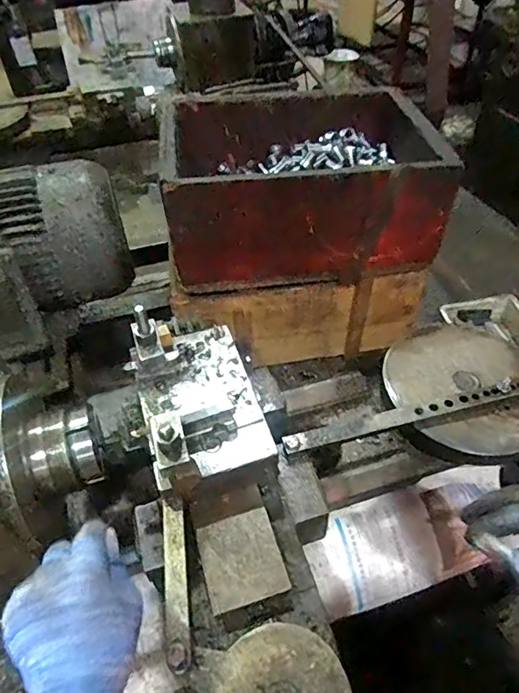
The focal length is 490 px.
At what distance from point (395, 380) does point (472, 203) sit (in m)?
1.90

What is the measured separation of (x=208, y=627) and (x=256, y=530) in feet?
0.28

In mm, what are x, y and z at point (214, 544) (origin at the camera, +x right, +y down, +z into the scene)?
(-40, 176, 438)

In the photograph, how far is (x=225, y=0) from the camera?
3.689ft

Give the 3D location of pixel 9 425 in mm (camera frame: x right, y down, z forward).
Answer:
(-201, 64, 397)

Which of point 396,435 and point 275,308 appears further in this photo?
point 275,308

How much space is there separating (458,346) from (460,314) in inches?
8.76

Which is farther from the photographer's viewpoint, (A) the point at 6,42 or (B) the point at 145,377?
(A) the point at 6,42

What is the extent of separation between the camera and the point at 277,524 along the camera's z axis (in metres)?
0.46

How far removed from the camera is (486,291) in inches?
84.62

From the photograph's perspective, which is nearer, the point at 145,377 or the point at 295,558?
the point at 295,558

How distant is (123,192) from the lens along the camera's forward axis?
113.0cm

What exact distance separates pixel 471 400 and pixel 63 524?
45.1 cm

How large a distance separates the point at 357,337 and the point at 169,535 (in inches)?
17.16

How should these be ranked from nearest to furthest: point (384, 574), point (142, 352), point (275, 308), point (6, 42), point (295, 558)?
point (295, 558) < point (142, 352) < point (384, 574) < point (275, 308) < point (6, 42)

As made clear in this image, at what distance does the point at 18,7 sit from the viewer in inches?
88.81

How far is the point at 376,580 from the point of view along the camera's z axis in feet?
1.83

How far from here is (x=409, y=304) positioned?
0.71 meters

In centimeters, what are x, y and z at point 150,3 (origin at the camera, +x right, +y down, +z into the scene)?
(-53.0, -166.4, 239.2)

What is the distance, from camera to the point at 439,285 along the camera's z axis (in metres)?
0.90

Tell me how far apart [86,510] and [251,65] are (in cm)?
107.2

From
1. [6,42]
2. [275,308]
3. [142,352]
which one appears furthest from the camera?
[6,42]

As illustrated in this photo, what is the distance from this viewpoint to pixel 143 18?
2.43 metres
